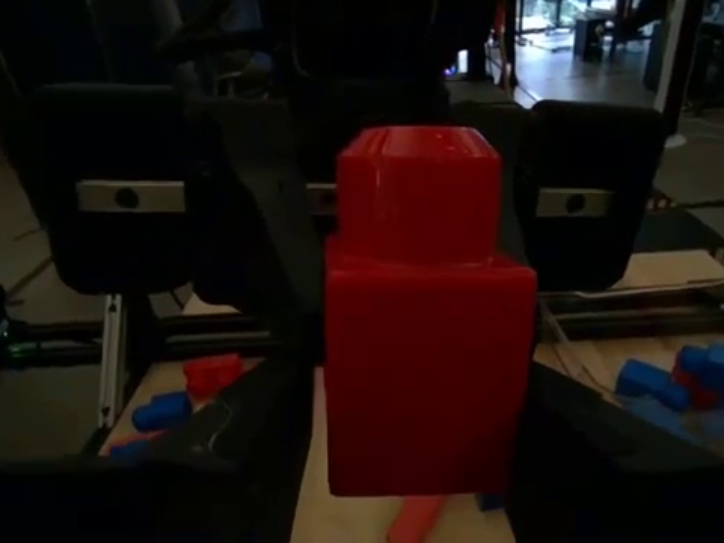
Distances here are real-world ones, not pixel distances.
line length pixel 119,385 to pixel 575,347 ... 53.1 cm
line length pixel 217,435 to pixel 36,441 ... 61.4 cm
line length pixel 540,358 to pixel 438,471 ... 52.6 cm
